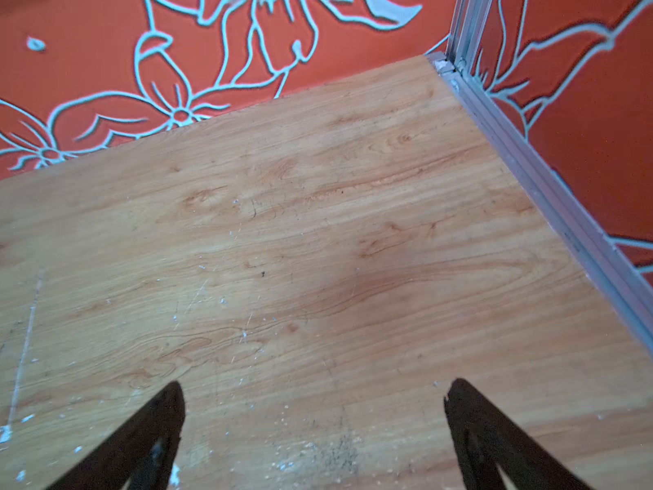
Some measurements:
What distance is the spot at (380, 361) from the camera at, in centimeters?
approx. 23.5 cm
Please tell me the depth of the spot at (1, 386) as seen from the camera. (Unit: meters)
approx. 0.270 m
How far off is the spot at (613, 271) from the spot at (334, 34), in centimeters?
approx. 43.0 cm
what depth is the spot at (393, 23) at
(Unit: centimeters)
approx. 40.0 cm
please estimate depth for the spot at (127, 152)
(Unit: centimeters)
approx. 41.4 cm
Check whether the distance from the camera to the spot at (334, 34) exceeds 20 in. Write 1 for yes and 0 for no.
0
